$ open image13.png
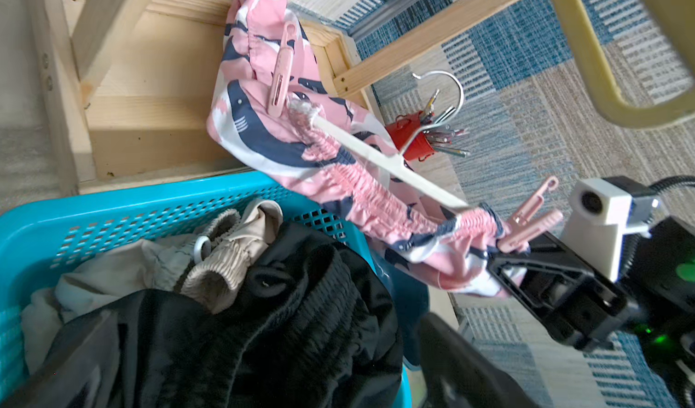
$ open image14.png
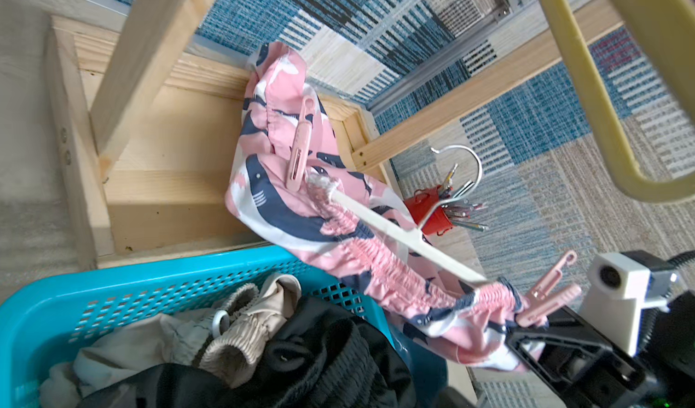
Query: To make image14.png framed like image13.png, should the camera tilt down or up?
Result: down
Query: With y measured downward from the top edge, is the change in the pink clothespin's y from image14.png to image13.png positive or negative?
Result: negative
